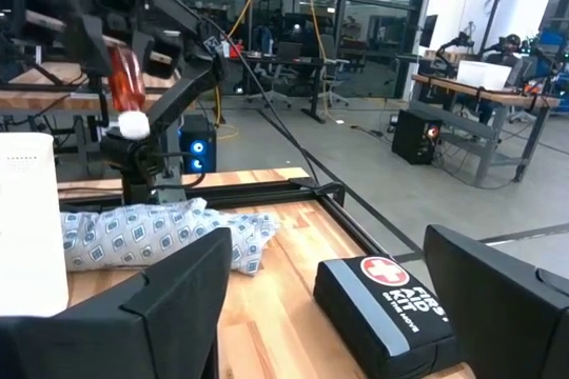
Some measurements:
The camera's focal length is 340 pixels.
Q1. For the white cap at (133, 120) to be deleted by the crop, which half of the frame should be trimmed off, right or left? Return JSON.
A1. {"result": "left"}

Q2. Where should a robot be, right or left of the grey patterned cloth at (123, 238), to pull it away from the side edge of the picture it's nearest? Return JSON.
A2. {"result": "right"}

